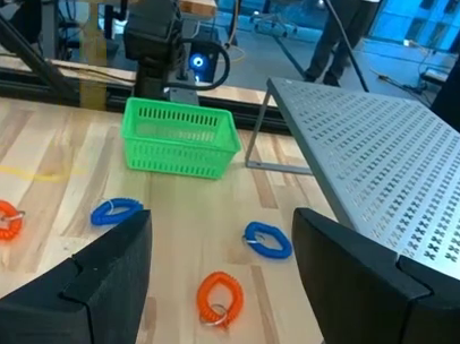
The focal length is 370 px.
> Considering the gripper fingers open to 1 in, is the orange coil near (215, 318) narrow enough to fit between them?
(a) No
(b) Yes
a
> Up or down in the image: which way must the orange coil near (215, 318) move to reach the green tray near (165, 126)?
(a) up
(b) down
a
> The orange coil near (215, 318) is the goal; which way does the green tray near (165, 126) move relative to the camera: farther or closer?
(a) closer
(b) farther
a
